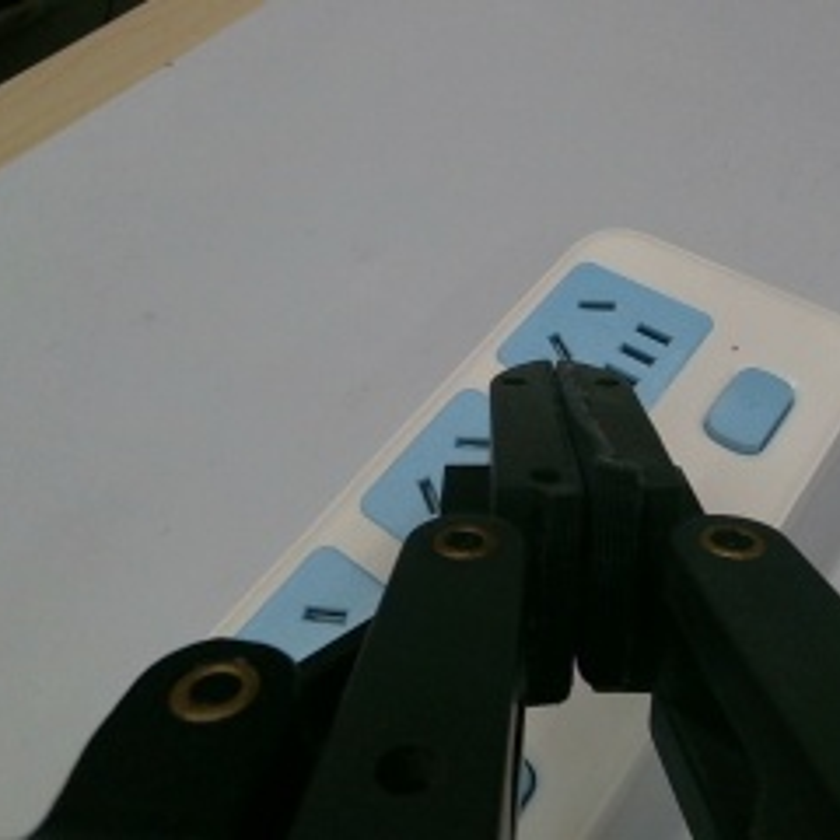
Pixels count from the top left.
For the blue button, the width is 1.2 cm.
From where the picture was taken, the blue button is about 14.4 cm away.
